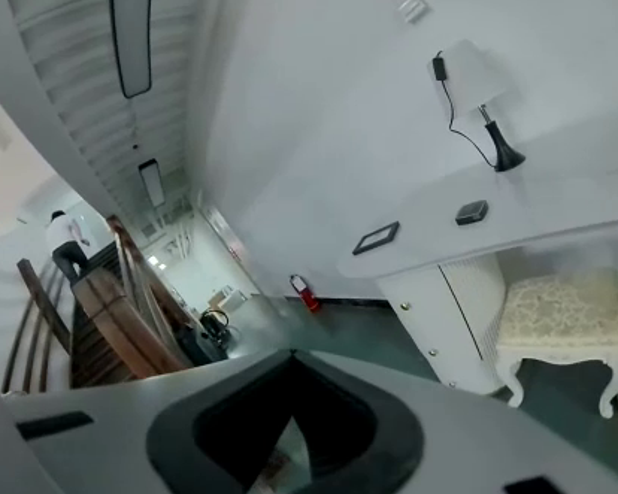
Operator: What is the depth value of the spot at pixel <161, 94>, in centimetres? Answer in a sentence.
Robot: In camera coordinates, the spot at pixel <161, 94> has a depth of 164.1 centimetres.
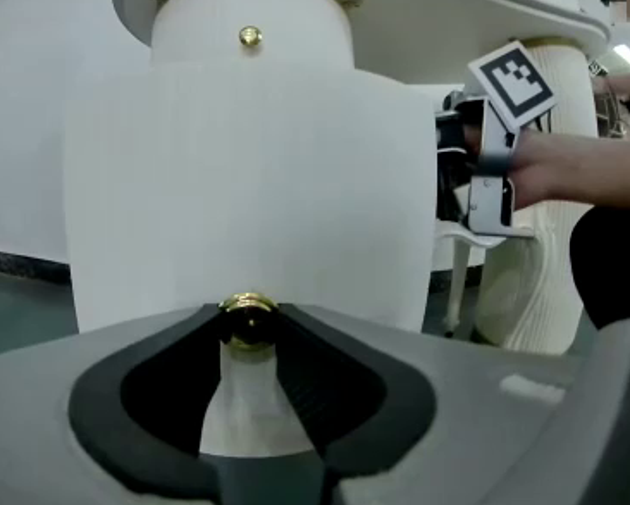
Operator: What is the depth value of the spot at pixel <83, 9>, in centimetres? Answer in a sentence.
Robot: In camera coordinates, the spot at pixel <83, 9> has a depth of 43.6 centimetres.
